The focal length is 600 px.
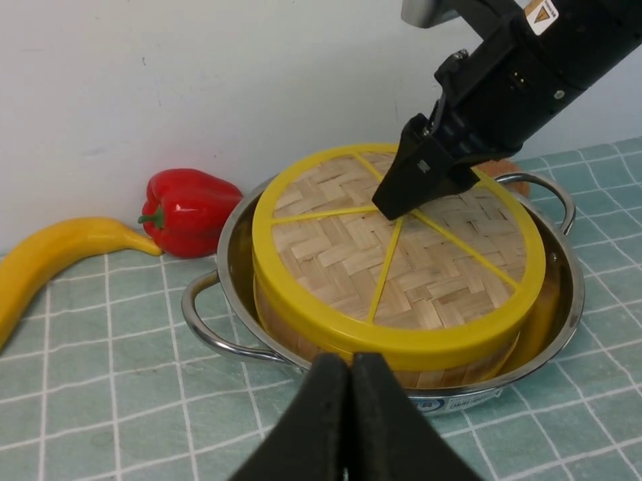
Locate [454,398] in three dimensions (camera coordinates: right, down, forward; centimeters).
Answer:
(8.3, 9.9, 37.4)

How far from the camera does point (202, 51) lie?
49.9 cm

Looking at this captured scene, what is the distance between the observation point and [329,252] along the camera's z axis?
1.375ft

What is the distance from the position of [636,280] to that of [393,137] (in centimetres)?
27.1

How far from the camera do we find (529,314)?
0.453 meters

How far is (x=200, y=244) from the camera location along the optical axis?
534 millimetres

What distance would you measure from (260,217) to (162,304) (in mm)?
125

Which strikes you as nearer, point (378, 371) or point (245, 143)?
point (378, 371)

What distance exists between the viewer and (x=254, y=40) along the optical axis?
508 millimetres

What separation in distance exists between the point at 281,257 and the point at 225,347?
0.077 m

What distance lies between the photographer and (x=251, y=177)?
597 millimetres

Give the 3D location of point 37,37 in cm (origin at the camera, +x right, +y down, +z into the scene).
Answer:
(-20.8, -14.9, 45.4)

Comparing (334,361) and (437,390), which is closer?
(334,361)

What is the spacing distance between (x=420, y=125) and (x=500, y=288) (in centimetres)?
13.1

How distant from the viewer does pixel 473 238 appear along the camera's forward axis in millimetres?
439

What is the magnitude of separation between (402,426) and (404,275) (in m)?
0.325

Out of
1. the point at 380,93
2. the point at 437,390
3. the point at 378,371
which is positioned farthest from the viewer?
the point at 380,93

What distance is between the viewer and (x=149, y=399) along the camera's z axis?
0.435 meters

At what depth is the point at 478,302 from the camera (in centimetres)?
40.4

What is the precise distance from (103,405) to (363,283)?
0.203 metres

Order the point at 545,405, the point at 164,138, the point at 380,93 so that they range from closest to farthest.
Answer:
the point at 545,405
the point at 164,138
the point at 380,93

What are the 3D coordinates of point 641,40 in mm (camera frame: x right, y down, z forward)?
(156, -97, 292)

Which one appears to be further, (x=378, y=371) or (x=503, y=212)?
(x=503, y=212)
